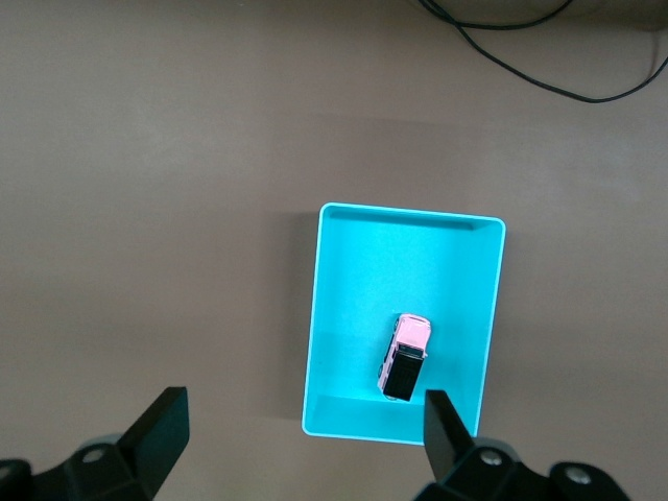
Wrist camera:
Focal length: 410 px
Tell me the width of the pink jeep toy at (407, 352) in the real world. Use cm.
5.3 cm
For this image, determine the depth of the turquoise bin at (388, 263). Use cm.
62.5 cm
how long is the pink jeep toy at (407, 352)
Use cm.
12.7 cm
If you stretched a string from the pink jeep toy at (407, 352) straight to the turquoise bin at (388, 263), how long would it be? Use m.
0.135 m
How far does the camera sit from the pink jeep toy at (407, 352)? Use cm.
58.9 cm
